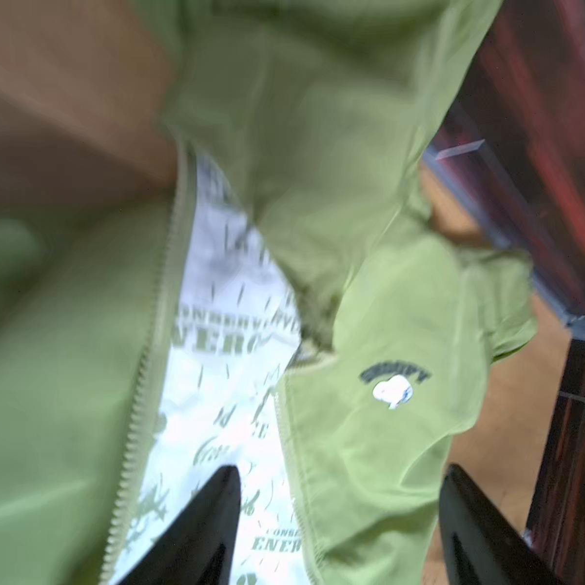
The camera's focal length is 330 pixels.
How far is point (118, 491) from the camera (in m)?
0.140
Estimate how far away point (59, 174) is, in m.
0.179
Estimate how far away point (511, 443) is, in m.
0.523
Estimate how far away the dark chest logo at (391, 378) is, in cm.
28.9
